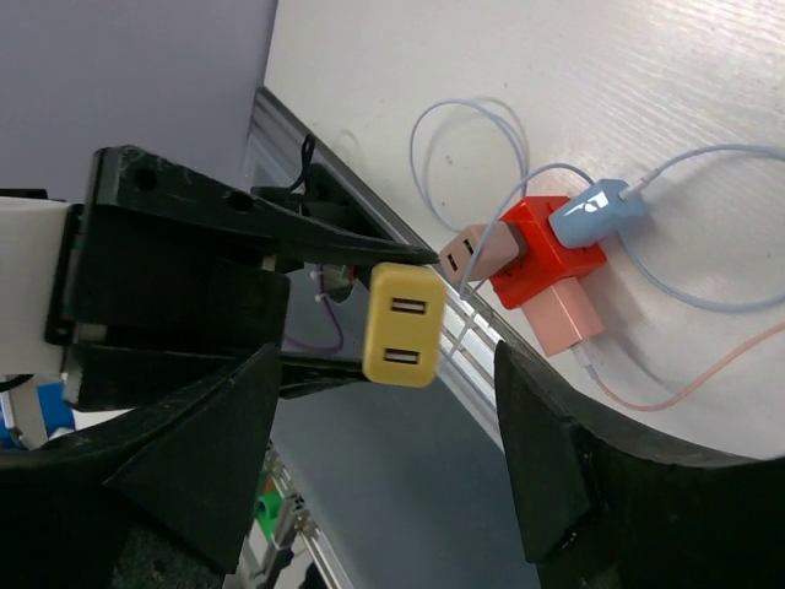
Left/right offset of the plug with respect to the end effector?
0.2 inches right
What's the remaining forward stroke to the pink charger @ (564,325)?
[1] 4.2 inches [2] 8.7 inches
1
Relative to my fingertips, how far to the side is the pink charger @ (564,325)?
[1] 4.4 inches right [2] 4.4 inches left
1
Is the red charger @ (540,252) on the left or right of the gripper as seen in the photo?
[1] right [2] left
1
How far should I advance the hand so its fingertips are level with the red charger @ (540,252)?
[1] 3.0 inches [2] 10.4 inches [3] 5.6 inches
3
